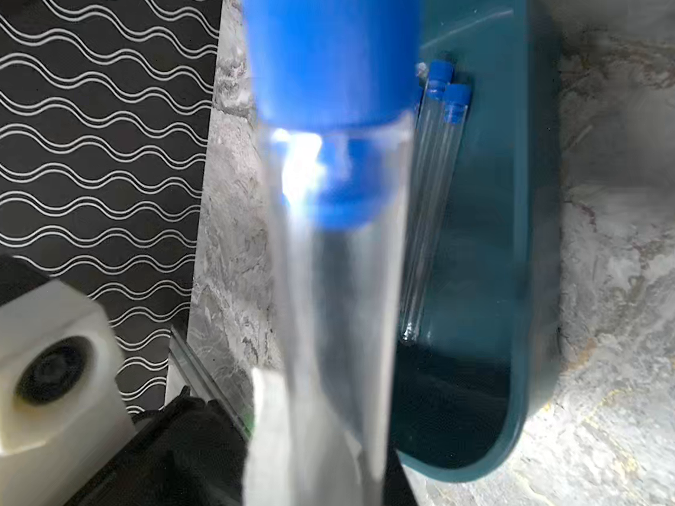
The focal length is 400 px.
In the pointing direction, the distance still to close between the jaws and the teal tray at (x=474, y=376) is 11.5 centimetres.
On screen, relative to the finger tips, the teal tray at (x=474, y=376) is higher.
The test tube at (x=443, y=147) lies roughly 20.3 centimetres from the fingertips.
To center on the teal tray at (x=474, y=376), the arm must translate right.
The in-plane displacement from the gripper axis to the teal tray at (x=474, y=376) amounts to 7.7 centimetres right and 9.2 centimetres down.
